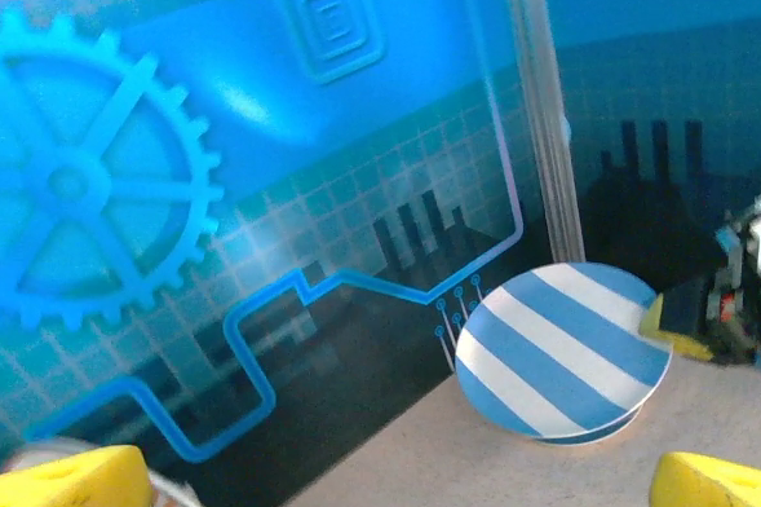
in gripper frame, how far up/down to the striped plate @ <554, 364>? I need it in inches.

down: 8.1

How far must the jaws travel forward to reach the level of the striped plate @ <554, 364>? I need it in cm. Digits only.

33.1

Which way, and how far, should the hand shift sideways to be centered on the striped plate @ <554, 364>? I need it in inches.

right: 5.9

